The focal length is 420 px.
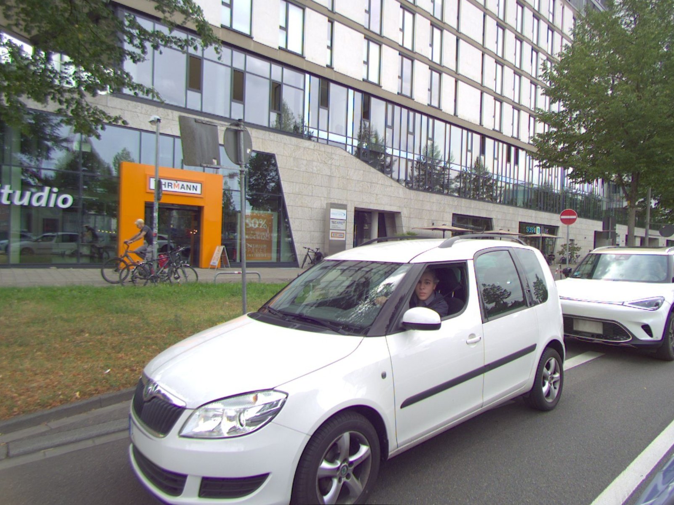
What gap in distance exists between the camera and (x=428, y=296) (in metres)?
4.69

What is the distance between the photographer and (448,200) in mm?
29536

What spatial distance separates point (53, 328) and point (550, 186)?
140 feet

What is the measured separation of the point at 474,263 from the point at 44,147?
90.5 feet

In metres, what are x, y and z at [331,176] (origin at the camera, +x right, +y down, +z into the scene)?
(-0.27, -4.00, 22.98)

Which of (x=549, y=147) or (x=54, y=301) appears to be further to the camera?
(x=549, y=147)

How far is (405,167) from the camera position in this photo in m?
27.1

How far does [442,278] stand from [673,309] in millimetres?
4349

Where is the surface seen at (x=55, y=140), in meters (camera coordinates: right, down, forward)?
(-16.51, -6.32, 25.08)

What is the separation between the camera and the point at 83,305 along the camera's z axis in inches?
320

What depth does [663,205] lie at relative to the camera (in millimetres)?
24064

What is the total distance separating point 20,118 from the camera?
6.79 m

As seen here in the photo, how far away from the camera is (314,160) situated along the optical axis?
22251 mm

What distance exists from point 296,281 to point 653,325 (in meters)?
5.15

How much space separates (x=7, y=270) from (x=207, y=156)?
12221 millimetres

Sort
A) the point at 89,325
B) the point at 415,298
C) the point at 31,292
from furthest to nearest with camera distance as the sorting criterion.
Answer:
the point at 31,292 > the point at 89,325 > the point at 415,298

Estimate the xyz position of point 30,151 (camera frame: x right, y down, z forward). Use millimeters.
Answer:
(-17672, -5654, 24767)

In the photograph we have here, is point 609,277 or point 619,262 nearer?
point 609,277

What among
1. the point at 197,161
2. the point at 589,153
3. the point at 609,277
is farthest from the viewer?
the point at 589,153

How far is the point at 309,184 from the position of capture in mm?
22113

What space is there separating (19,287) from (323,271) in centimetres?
915

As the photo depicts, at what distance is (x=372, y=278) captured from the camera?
4.36 metres

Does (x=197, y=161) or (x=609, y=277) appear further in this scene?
(x=609, y=277)
